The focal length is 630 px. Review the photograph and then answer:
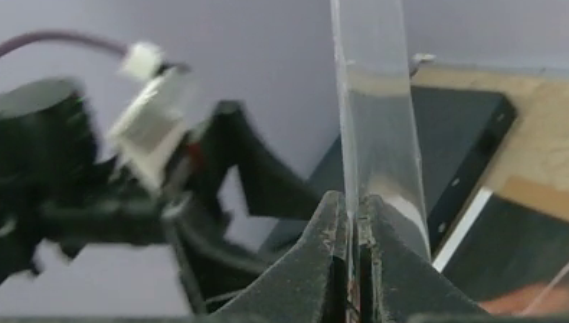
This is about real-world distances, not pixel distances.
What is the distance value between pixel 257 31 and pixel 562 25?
451 millimetres

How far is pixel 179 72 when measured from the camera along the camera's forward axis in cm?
40.0

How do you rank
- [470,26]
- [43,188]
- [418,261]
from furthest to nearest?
[470,26] → [43,188] → [418,261]

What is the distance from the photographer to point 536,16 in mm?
780

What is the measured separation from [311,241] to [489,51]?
0.90 meters

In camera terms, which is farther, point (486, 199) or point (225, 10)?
point (225, 10)

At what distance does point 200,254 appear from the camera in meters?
0.40

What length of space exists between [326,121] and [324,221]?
0.94 meters

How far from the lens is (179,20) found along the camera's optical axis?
91.5 cm

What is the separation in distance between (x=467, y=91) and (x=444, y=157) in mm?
114

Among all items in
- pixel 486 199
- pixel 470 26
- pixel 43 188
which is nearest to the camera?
pixel 43 188

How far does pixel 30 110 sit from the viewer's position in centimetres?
41.8

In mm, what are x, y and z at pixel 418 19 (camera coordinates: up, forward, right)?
(232, 998, 220)

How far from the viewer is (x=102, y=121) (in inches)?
35.12

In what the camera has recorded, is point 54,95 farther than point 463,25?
No

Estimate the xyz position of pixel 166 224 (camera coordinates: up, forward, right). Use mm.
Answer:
(-39, 406, -72)

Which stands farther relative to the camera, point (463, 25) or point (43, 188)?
point (463, 25)

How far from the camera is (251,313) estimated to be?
0.265 ft

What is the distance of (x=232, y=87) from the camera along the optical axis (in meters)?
0.97

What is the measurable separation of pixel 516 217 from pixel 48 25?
63.7cm

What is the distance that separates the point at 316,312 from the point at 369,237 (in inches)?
1.33

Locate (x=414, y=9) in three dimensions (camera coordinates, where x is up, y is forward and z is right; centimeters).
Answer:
(24.3, 97.7, 20.8)

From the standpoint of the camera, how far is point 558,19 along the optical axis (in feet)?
2.46
